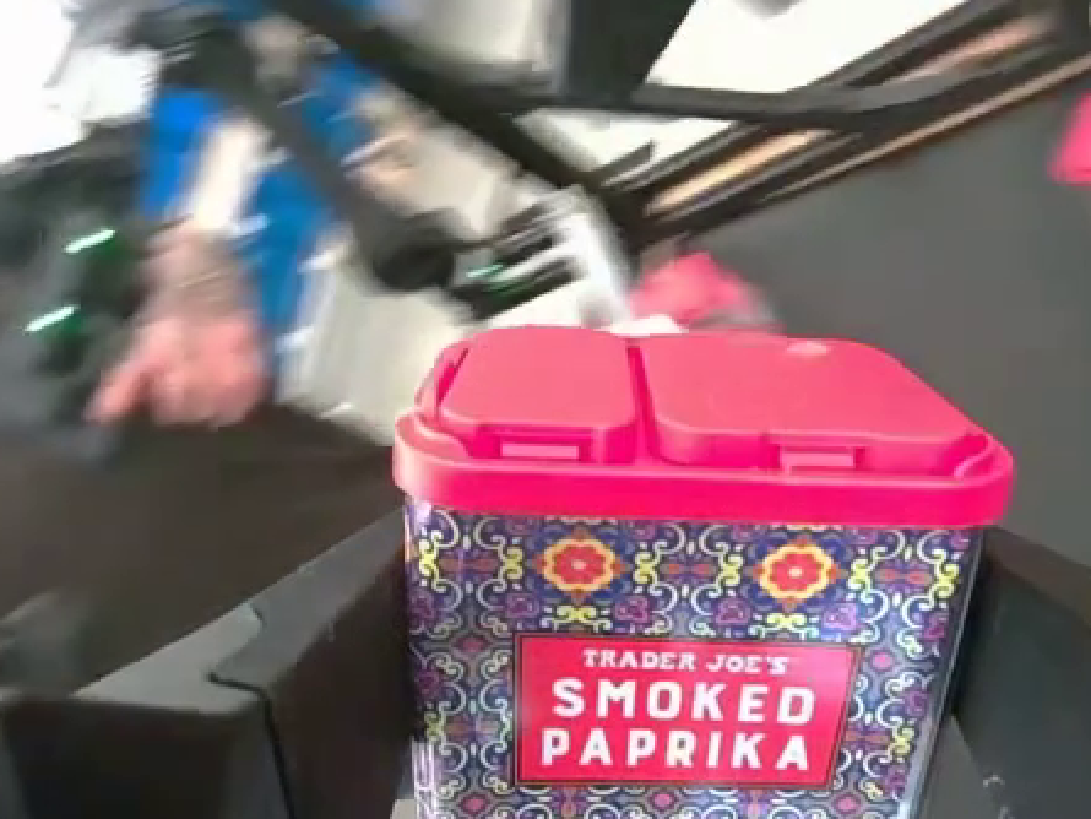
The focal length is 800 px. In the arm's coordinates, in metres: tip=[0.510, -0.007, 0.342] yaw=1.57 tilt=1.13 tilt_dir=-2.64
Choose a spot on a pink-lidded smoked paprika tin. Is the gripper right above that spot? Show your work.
Pink-lidded smoked paprika tin: pixel (697, 572)
Going straight down, the gripper lands at: (693, 535)
Gap right in the picture ≈ 0.016 m
Gap up in the picture ≈ -0.014 m
Picture right, in the arm's axes = (cos(yaw), sin(yaw)) = (cos(1.57), sin(1.57)) = (0.001, 1.000)
Picture up, in the arm's axes = (-sin(yaw), cos(yaw)) = (-1.000, 0.001)
Move = gap right × picture right + gap up × picture up = 0.016 × (0.001, 1.000) + (-0.014) × (-1.000, 0.001) = (0.014, 0.016) m
Goal = tip + move = (0.510, -0.007) + (0.014, 0.016) = (0.524, 0.009) m
Distance to move = √(0.014² + 0.016²) = 0.021 m
Lined up (within 0.02 m)? 0.021 ≥ 0.02, so no
